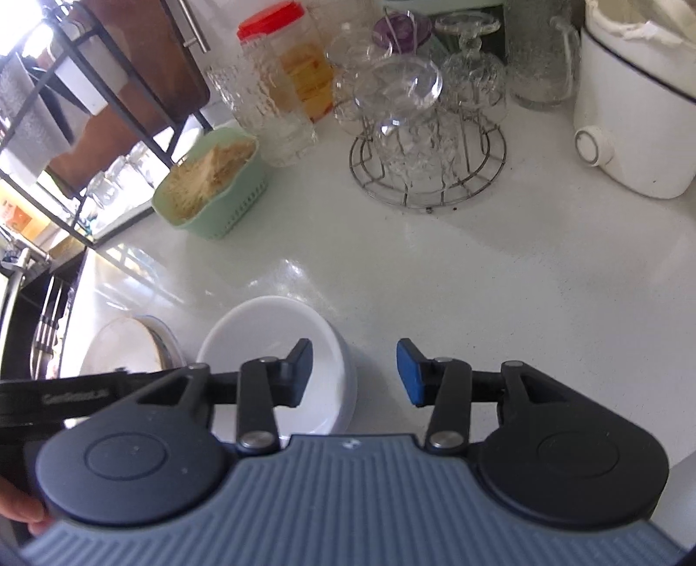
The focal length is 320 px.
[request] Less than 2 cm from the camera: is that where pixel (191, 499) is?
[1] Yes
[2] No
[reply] [2] No
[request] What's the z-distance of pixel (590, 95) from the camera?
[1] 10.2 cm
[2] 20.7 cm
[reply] [2] 20.7 cm
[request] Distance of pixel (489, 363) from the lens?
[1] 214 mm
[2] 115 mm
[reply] [1] 214 mm
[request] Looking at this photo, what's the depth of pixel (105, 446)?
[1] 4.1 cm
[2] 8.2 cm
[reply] [1] 4.1 cm
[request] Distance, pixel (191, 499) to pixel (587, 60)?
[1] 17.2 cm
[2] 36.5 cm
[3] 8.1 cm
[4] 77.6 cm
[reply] [2] 36.5 cm
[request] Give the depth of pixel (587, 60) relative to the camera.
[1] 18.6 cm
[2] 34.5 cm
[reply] [1] 18.6 cm
